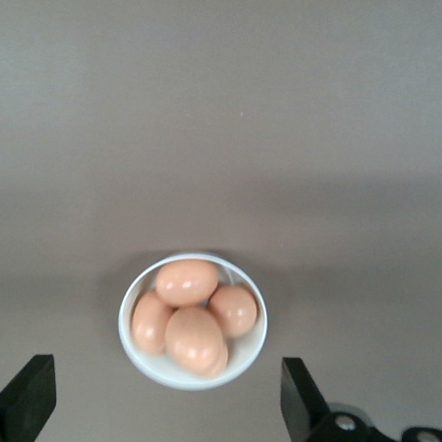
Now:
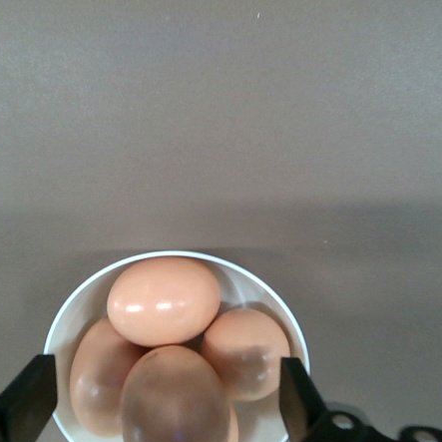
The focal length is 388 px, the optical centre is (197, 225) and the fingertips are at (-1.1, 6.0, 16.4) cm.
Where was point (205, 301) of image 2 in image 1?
[209, 281]
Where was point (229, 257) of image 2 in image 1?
[224, 255]
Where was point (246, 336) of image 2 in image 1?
[233, 302]
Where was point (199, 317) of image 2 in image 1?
[206, 291]
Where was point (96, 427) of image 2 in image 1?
[150, 350]
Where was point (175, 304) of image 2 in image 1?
[192, 284]
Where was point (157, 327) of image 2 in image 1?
[182, 297]
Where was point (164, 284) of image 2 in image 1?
[186, 273]
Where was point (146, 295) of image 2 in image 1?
[177, 280]
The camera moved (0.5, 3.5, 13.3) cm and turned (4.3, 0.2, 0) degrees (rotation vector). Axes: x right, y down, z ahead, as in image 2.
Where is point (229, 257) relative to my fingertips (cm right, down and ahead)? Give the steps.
In image 1: (224, 255)
Lens distortion: small
With the camera's turn undone = (224, 255) rotated by (-4.3, -0.2, 0) degrees = (223, 285)
Disparity in y = 285 - 257 = 28 px
Pixels from centre = 285 - 225 = 60 px
Depth = (focal length · move down - pixels from centre · move ahead) / disparity = (388 · 3.5 - 60 · 13.3) / 28 = (1358 - 798) / 28 = 560 / 28 = 20.0 cm
Right of the camera = (x - centre x) · depth / focal length = (229 - 197) · 20.0 / 388 = 1.6 cm
Down from the camera = (y - centre y) · depth / focal length = (257 - 225) · 20.0 / 388 = 1.6 cm
From the fingertips = (right, down, depth) - fingertips = (1.6, 1.6, 20.0) - (-1.1, 6.0, 16.4) = (2.7, -4.4, 3.6) cm
Would the fingertips close on that exact spot? no
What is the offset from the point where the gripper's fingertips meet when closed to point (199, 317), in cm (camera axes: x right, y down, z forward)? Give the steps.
In image 1: (206, 291)
Lens distortion: small
With the camera's turn undone = (206, 291) rotated by (-4.3, -0.2, 0) degrees = (205, 321)
Disparity in x = 205 - 199 = 6 px, too small to triangulate
Depth ≈ 17.0 cm
Right of the camera = (x - centre x) · depth / focal length = (199 - 197) · 17.0 / 388 = 0.1 cm
Down from the camera = (y - centre y) · depth / focal length = (317 - 225) · 17.0 / 388 = 4.0 cm
From the fingertips = (right, down, depth) - fingertips = (0.1, 4.0, 17.0) - (-1.1, 6.0, 16.4) = (1.2, -2.0, 0.6) cm
Would the fingertips close on that exact spot? maybe
